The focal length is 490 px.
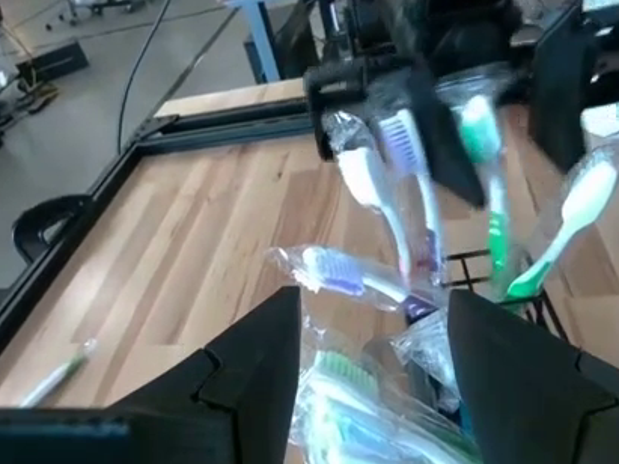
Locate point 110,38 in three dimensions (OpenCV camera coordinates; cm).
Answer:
(-191.3, -186.7, 476.1)

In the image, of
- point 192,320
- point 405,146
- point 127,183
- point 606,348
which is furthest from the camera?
point 127,183

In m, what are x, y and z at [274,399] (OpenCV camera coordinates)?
(-0.006, 0.027, 0.079)

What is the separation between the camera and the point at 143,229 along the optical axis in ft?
1.898

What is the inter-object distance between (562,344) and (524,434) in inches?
0.61

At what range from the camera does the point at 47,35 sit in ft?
15.119

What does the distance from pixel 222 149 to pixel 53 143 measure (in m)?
3.029

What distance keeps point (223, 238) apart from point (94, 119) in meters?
3.276

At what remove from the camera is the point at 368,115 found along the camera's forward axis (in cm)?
24.0

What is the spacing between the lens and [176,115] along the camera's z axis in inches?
29.54

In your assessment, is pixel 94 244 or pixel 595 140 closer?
pixel 595 140

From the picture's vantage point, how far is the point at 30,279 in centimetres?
53.1

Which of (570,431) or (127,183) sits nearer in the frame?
(570,431)

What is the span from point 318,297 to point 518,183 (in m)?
0.228

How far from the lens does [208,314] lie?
44.3cm

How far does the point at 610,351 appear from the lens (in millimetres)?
317

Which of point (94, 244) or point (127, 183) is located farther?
point (127, 183)

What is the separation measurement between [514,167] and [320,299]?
9.61 inches

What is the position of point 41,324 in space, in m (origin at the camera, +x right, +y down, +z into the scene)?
(-0.265, 0.092, 0.491)

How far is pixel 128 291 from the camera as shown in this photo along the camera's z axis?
497 millimetres

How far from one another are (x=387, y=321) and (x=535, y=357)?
32.0 cm

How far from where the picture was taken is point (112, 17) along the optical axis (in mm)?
5062

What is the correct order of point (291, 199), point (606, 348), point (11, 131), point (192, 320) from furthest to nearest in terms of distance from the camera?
point (11, 131) > point (291, 199) > point (192, 320) > point (606, 348)
